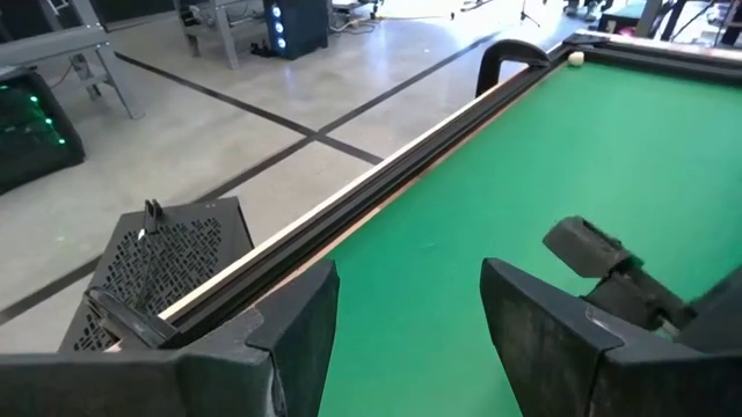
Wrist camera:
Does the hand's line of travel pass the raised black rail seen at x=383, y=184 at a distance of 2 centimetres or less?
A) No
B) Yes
A) No
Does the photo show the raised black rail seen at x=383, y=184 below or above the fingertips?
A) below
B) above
B) above
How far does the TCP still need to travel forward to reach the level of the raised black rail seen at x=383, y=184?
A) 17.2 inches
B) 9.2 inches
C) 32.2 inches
B) 9.2 inches
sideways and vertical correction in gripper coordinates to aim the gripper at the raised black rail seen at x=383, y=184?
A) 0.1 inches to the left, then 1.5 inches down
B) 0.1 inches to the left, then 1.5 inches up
A) 0.1 inches to the left, then 1.5 inches down
